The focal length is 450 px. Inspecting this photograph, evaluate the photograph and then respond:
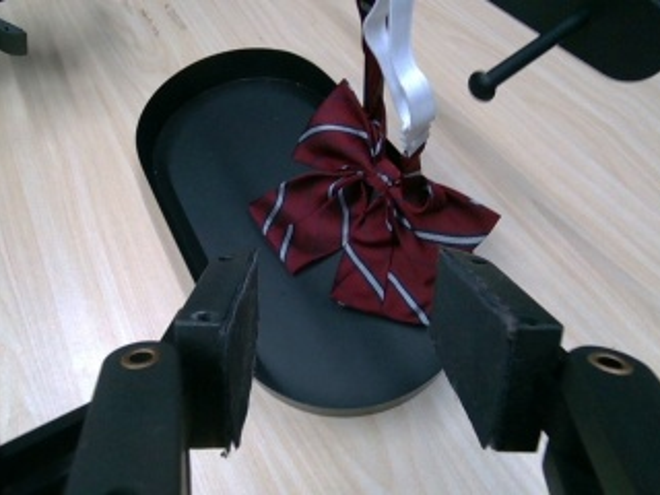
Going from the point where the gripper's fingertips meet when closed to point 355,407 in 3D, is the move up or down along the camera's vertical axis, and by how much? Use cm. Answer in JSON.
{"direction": "down", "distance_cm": 7.5}

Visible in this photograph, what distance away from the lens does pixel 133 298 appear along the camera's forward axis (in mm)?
289

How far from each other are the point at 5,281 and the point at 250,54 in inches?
9.91

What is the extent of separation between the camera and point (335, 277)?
0.284 meters

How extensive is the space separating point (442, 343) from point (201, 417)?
0.052 m

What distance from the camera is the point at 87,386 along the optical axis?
26.0 centimetres

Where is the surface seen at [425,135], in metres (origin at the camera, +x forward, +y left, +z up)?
(0.193, -0.040, 0.048)

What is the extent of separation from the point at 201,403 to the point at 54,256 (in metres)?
0.293

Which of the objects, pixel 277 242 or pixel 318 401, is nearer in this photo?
pixel 318 401

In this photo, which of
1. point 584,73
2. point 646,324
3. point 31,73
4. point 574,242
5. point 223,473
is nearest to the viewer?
point 223,473

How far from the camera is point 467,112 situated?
360 millimetres

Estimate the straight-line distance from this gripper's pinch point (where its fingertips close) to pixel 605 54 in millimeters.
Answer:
101

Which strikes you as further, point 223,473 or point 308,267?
point 308,267

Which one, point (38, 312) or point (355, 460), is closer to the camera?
point (355, 460)

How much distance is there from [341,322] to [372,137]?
0.113 meters

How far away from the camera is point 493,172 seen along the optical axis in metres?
0.329

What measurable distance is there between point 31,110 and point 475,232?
1.269 feet

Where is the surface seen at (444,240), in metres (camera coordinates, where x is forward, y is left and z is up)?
(0.256, -0.064, 0.004)

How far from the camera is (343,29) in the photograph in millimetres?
415

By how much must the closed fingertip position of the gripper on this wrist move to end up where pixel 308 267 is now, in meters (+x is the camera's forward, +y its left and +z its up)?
(0.179, 0.016, -0.006)

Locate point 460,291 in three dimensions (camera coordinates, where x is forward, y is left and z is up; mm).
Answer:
(89, -25, -9)

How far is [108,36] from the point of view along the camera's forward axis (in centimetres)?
43.1

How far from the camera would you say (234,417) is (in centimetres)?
7.6

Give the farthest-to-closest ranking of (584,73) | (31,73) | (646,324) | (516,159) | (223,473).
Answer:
(31,73), (584,73), (516,159), (646,324), (223,473)

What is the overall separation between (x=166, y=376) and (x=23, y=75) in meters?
0.473

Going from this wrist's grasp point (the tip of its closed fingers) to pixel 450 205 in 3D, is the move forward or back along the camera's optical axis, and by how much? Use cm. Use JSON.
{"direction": "forward", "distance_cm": 14.2}

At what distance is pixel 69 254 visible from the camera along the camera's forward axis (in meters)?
0.307
